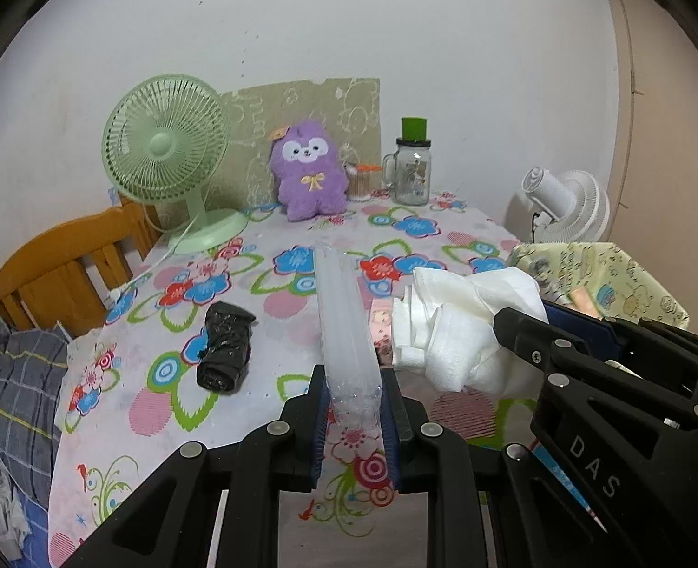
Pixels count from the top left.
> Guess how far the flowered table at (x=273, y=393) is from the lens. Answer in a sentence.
The flowered table at (x=273, y=393) lies at roughly 9 inches from the camera.
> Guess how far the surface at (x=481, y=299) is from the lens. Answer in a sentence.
The surface at (x=481, y=299) lies at roughly 5 inches from the camera.
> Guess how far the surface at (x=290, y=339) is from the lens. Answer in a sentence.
The surface at (x=290, y=339) lies at roughly 11 inches from the camera.
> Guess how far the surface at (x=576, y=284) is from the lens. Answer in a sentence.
The surface at (x=576, y=284) lies at roughly 10 inches from the camera.
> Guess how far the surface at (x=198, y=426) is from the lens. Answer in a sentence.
The surface at (x=198, y=426) lies at roughly 8 inches from the camera.
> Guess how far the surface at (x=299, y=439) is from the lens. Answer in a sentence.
The surface at (x=299, y=439) lies at roughly 3 inches from the camera.
